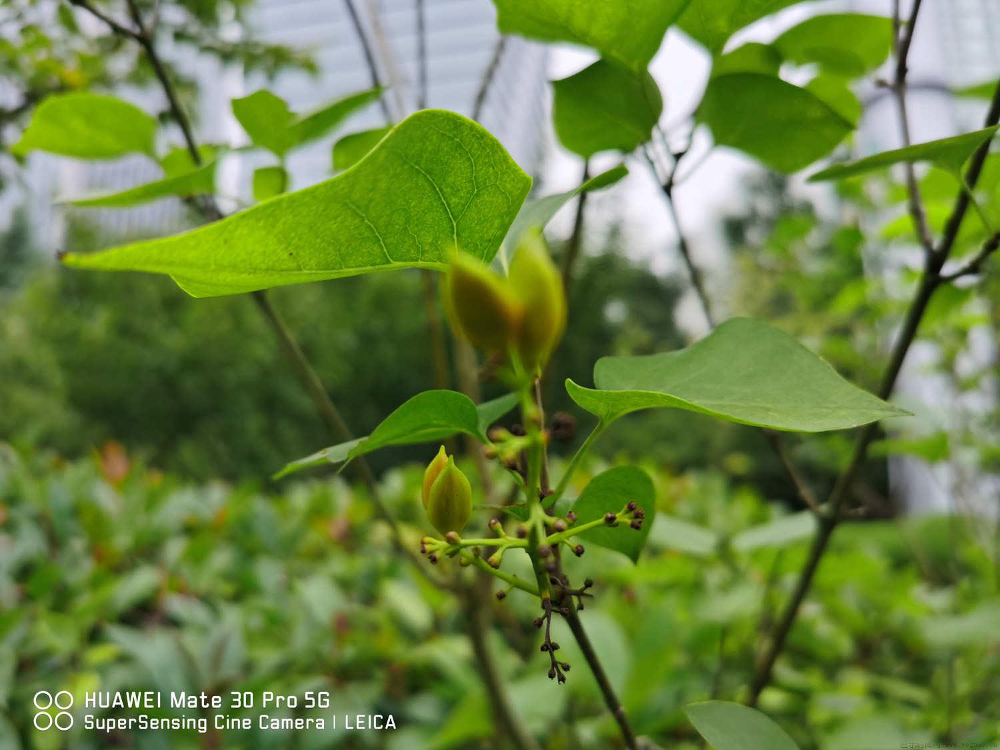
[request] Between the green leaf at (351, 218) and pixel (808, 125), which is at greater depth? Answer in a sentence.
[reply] The more distant is pixel (808, 125).
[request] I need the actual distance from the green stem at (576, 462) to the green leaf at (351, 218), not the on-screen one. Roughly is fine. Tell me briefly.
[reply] Approximately 2 inches.
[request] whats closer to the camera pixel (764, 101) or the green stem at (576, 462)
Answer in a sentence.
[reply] The green stem at (576, 462) is closer to the camera.
